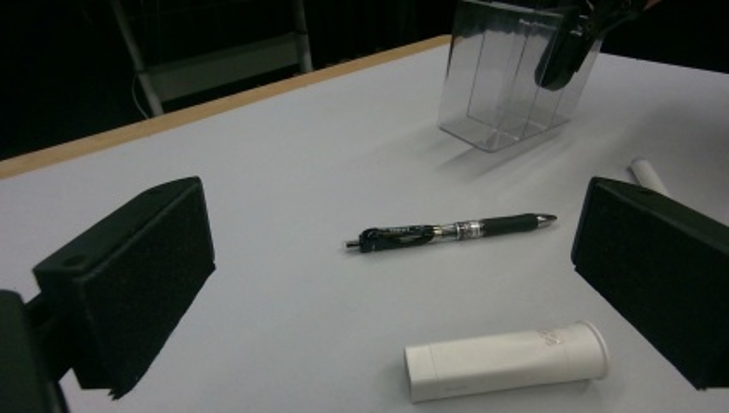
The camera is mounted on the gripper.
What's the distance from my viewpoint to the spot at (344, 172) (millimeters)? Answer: Maybe 332 mm.
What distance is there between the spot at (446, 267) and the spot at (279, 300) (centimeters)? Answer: It comes to 10.6 cm.
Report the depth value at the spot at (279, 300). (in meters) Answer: The depth is 0.225 m.
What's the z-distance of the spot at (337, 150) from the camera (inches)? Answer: It's roughly 14.4 in from the lens.
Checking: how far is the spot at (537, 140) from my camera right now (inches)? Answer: It's 14.3 in away.
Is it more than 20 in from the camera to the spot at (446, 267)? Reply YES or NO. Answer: NO
